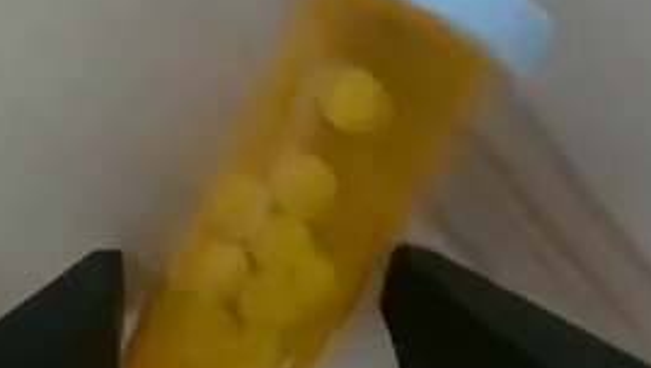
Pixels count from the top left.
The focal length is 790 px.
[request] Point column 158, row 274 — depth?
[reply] 106 mm
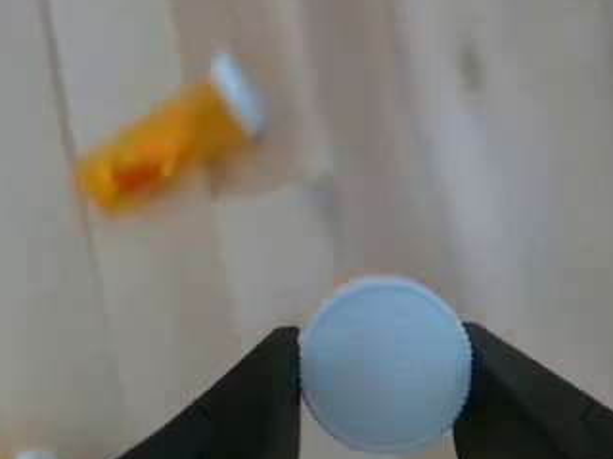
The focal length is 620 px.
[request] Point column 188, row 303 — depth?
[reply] 213 mm
